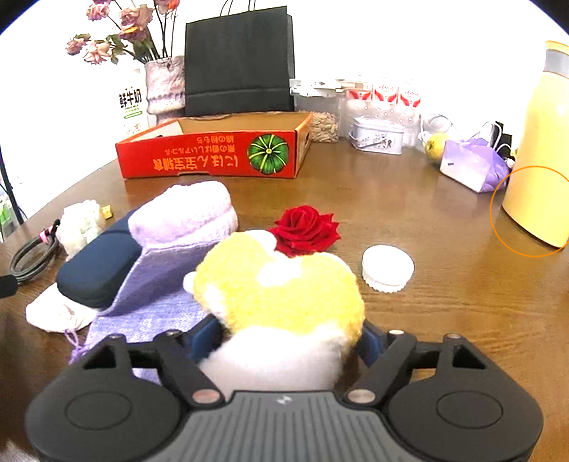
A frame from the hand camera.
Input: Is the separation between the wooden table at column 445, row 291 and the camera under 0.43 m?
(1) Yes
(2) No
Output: 1
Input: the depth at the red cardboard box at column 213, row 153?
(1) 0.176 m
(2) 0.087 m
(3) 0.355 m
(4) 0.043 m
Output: 3
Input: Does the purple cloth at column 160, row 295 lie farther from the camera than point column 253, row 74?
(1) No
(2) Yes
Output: 1
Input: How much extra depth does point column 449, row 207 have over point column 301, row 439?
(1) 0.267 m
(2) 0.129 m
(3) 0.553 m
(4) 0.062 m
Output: 1
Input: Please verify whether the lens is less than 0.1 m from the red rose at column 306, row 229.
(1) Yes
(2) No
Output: 2
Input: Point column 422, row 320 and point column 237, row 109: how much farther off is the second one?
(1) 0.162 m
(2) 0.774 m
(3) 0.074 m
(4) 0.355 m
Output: 4
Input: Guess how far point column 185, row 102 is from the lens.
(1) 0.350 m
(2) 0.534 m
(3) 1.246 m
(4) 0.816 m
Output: 2
